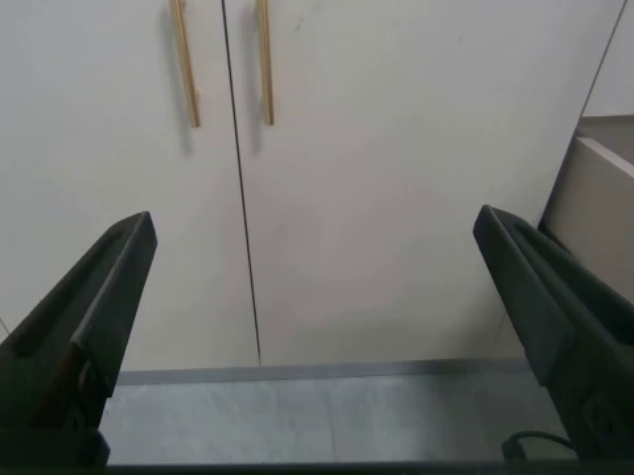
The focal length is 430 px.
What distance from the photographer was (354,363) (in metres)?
0.786

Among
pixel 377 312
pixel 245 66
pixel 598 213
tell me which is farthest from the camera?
pixel 377 312

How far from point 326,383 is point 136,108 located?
647 mm

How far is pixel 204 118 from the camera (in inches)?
18.64

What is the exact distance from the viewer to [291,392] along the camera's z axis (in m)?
0.864

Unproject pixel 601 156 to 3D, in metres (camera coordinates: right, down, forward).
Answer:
(0.332, -0.095, 0.528)

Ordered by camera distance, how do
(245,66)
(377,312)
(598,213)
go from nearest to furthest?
1. (245,66)
2. (598,213)
3. (377,312)

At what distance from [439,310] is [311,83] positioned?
0.434m

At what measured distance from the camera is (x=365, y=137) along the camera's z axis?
51.1 cm

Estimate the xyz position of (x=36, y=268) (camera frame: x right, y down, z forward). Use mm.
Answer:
(-397, 44, 577)

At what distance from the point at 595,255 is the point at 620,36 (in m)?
0.248

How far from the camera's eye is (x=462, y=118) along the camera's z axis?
0.511 meters

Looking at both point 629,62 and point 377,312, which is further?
point 377,312

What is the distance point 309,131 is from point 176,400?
626mm

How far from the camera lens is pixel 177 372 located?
33.23 inches

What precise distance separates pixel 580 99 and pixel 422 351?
0.466m

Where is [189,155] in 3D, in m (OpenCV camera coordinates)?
(-0.151, -0.097, 0.498)

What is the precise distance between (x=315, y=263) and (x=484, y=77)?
1.033 feet

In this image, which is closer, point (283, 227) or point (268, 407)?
point (283, 227)

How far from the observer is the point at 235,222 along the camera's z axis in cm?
56.7

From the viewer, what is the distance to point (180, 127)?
1.563 ft

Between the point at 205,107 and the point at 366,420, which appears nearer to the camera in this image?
the point at 205,107

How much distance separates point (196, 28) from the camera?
417 millimetres
